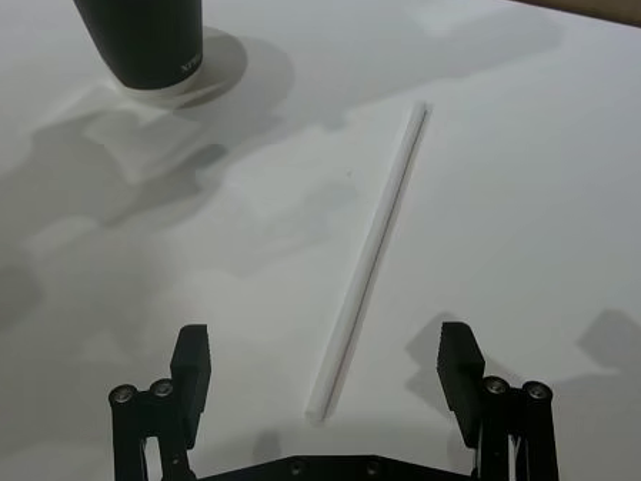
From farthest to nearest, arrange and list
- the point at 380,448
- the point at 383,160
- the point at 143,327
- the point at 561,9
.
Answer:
the point at 561,9, the point at 383,160, the point at 143,327, the point at 380,448

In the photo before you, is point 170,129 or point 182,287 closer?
point 182,287

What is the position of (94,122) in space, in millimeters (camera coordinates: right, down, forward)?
(-151, -79, 363)

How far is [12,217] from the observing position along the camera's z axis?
0.320 metres

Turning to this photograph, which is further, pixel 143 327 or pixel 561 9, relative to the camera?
pixel 561 9

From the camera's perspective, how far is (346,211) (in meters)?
0.327

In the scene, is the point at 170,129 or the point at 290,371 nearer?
the point at 290,371

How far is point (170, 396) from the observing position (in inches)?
5.92

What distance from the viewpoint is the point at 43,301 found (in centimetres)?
29.2

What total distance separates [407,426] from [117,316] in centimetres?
15.4

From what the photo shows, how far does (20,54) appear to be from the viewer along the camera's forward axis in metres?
0.402

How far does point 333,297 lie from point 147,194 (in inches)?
5.05

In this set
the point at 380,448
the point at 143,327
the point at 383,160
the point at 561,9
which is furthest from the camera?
the point at 561,9

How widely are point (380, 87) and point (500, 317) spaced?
17.9 cm

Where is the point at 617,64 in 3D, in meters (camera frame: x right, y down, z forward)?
(0.211, -0.125, 0.402)

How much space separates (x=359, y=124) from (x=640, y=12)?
0.804ft

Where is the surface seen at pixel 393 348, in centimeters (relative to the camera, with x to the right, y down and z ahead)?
(3.6, 5.3, 28.2)

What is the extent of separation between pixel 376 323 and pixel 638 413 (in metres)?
0.126

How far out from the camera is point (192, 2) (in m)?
0.324

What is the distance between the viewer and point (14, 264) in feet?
0.997

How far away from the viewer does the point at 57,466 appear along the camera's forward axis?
9.73 inches

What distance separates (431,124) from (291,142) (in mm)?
92

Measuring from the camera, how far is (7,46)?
0.409m
